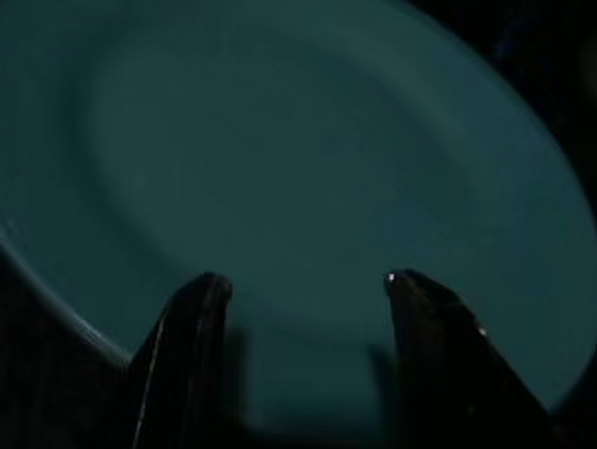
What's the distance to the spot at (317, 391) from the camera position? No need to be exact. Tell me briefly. Relative to the camera, the spot at (317, 391) sits at a depth of 13 centimeters.
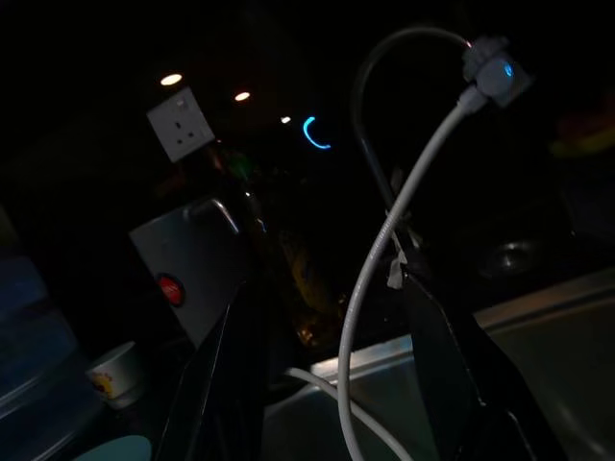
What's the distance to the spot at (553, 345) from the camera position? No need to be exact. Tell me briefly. Relative to the camera, the spot at (553, 345) sits at a depth of 39 centimeters.
